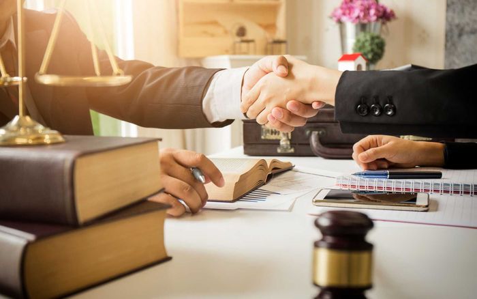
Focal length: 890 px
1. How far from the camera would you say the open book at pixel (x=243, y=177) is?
1.23 m
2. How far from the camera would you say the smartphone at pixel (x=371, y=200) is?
1.16 m
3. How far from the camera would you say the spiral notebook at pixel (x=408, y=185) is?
1.25 m
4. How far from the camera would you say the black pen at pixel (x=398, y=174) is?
1.34 m
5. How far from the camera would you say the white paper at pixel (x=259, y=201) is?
1.21 m
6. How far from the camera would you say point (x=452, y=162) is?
1.46 m
